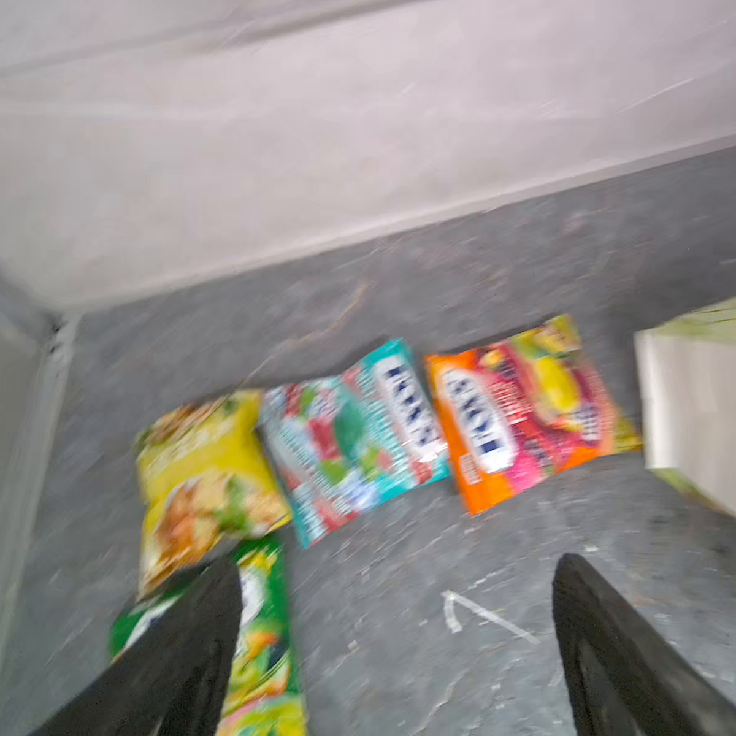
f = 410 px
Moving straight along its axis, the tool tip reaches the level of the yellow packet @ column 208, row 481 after 18.1 cm.
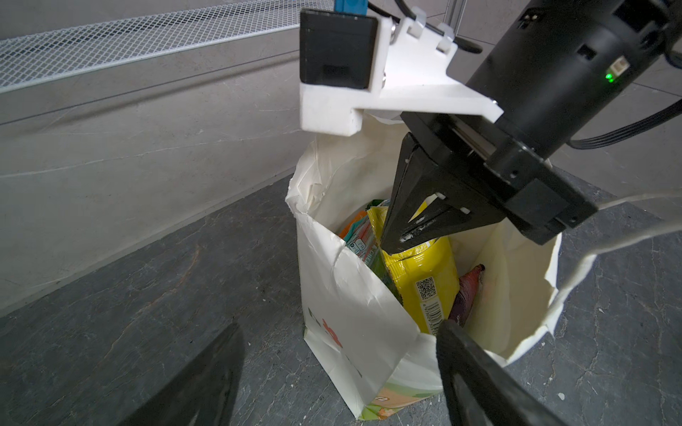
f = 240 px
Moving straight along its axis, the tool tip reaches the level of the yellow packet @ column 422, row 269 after 9.9 cm.
